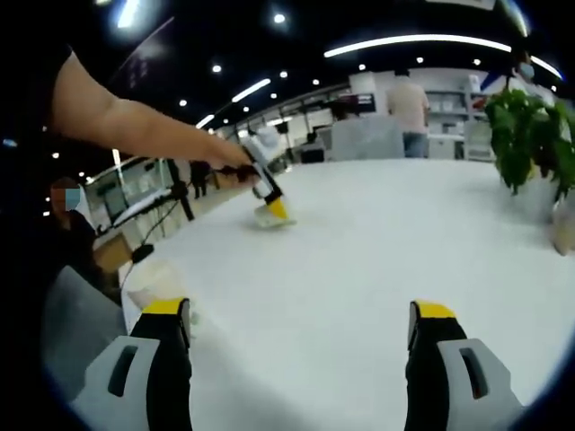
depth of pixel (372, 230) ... 33.7 centimetres
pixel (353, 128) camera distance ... 100.9 centimetres
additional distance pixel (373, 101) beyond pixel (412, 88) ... 96.9 centimetres
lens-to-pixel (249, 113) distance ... 551.8 centimetres
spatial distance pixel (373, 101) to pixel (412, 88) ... 105.6 centimetres
